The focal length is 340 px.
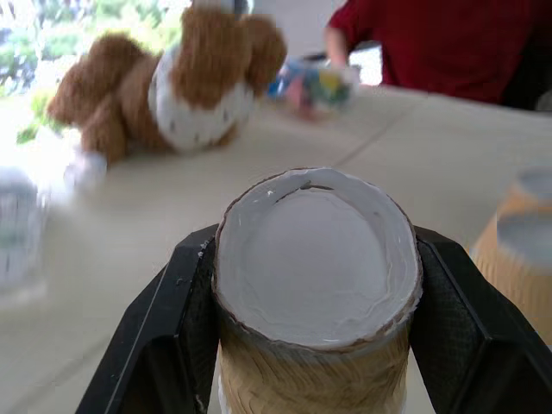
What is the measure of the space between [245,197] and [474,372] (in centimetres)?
5.9

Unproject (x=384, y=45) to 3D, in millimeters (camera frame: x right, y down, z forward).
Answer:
(278, -422, 873)

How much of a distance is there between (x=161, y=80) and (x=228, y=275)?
347 millimetres

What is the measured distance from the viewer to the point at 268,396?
7.3cm

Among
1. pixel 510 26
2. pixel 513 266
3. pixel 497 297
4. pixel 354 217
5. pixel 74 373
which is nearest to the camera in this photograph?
pixel 497 297

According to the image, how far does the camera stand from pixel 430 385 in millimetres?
72

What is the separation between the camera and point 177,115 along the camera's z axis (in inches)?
14.73

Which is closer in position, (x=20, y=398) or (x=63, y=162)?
(x=20, y=398)

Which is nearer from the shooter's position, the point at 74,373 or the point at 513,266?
the point at 513,266

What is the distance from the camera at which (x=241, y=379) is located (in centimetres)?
7.8

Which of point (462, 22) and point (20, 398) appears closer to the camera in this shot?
point (20, 398)

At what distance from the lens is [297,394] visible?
0.070 meters

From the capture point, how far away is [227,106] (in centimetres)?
40.1

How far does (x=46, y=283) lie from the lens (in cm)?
27.2

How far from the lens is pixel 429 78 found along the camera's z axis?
84.9cm

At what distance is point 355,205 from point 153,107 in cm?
35.5

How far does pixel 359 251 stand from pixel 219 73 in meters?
0.332

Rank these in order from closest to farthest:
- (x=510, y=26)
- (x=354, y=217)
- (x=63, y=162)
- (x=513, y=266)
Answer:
(x=354, y=217), (x=513, y=266), (x=63, y=162), (x=510, y=26)

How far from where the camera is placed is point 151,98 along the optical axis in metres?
0.381

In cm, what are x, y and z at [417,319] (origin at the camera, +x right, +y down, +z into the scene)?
(3.2, 2.5, 7.8)

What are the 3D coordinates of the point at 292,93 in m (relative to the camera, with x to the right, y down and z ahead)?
(0.025, -0.176, 0.523)

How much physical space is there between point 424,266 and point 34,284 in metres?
0.303

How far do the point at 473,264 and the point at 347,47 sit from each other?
37.29 inches
